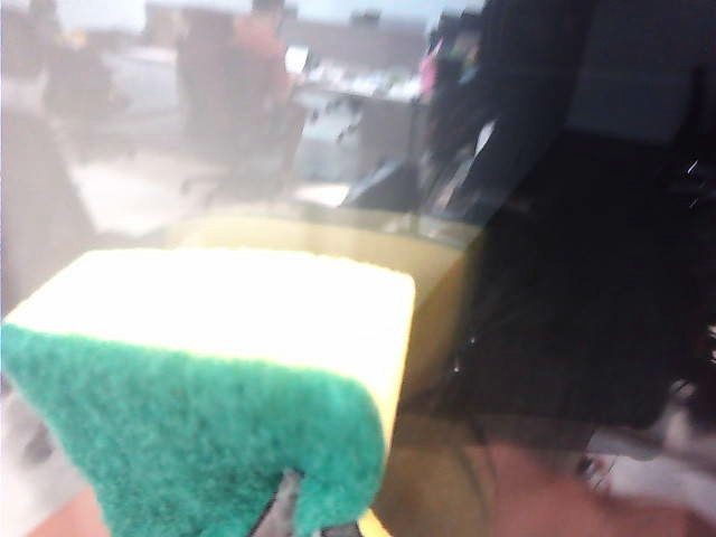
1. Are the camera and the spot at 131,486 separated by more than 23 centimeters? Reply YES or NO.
NO.
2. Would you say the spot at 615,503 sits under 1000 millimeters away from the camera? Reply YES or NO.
YES.
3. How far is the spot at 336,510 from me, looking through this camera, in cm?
About 7.6 centimeters.
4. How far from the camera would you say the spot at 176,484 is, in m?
About 0.096 meters.
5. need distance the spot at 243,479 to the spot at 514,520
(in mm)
About 615 millimeters.
